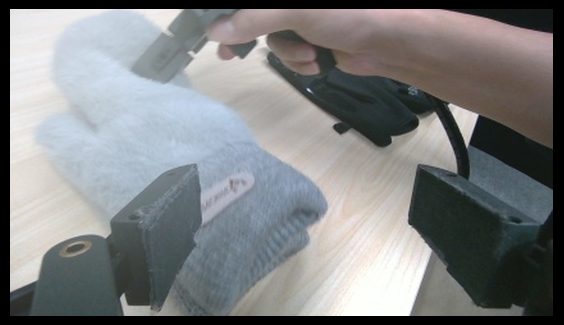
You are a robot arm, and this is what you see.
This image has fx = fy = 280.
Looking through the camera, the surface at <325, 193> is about 23.3 centimetres away.
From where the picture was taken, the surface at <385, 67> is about 21.1 centimetres away.
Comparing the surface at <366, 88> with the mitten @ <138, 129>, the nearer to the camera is the mitten @ <138, 129>.
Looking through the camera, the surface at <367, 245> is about 20.8 centimetres away.
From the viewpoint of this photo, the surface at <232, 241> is 13.1 centimetres away.
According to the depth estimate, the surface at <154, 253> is 6.7 centimetres from the camera.
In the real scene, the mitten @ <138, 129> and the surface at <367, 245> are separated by 17.7 centimetres, point to point.
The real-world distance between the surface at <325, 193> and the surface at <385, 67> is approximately 11.0 centimetres.
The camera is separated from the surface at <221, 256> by 13.2 centimetres.
